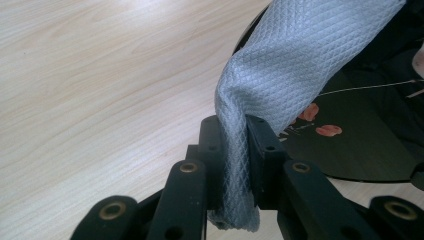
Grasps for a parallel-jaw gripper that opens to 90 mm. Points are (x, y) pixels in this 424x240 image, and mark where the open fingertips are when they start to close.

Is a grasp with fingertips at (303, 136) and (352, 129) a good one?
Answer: Yes

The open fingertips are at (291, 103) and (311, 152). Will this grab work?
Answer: No

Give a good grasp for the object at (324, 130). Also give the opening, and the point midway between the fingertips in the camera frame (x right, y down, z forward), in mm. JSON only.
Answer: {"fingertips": [[299, 135], [356, 129]], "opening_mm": 68, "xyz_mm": [132, 14, 246]}

